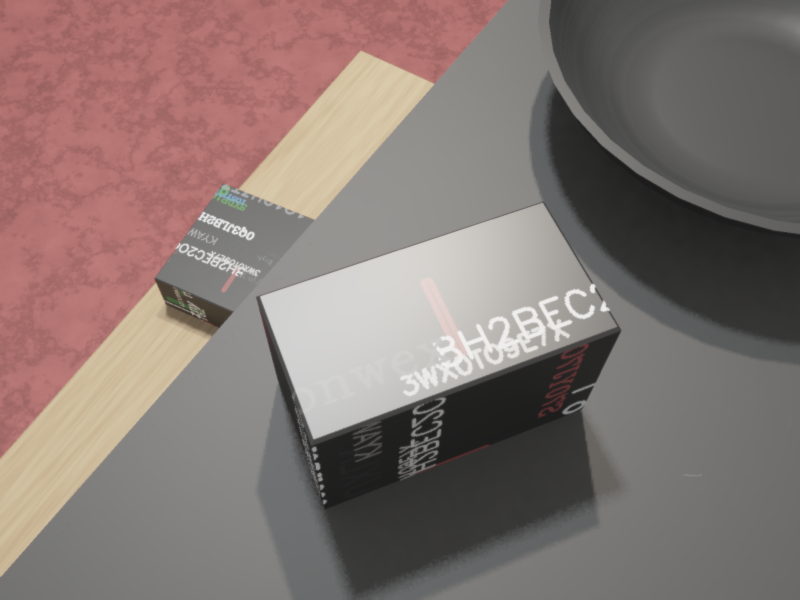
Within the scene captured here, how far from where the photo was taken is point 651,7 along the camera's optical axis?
270mm

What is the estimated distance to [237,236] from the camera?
0.605 metres

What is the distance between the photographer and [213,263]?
0.593 meters

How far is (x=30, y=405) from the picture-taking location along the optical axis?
1484 millimetres

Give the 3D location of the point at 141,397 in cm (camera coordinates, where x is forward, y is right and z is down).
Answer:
(58.2, -17.5, 6.6)

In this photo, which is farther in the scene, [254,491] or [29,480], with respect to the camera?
[29,480]

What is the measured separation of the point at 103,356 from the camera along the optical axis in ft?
1.960

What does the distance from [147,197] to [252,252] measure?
119.3 centimetres

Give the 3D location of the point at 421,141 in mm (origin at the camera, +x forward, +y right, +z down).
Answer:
(252, 6, -46)

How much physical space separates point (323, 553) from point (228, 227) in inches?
17.44

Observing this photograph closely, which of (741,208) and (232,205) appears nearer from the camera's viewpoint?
(741,208)

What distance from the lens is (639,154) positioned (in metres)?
0.240

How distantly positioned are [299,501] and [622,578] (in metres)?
0.074

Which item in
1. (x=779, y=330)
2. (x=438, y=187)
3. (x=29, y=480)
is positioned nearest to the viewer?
(x=779, y=330)

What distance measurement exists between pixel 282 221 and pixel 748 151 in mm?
409

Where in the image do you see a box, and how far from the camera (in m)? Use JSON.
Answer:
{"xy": [436, 350], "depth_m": 0.170}

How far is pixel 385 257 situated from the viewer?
18.1cm

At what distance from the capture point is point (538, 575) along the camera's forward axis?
0.623 feet
